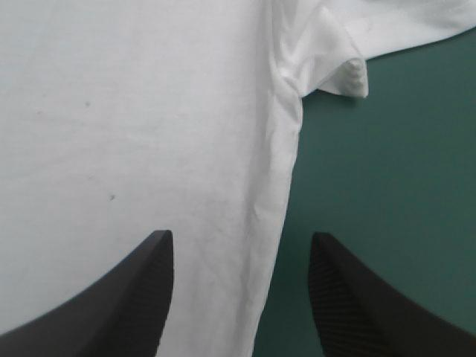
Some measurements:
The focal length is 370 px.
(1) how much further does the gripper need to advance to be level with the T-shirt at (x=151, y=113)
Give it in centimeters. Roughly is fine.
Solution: 11 cm.
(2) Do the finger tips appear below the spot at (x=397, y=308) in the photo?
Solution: No.
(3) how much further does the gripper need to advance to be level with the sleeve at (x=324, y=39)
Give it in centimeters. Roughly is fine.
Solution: 13 cm.
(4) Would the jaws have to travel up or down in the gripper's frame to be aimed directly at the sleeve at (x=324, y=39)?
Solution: Up.
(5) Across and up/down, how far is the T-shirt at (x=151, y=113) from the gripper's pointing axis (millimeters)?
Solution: Left by 52 mm; up by 23 mm.
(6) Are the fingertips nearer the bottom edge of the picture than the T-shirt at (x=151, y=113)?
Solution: Yes.
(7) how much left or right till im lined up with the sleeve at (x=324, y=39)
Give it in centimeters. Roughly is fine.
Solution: Right by 5 cm.
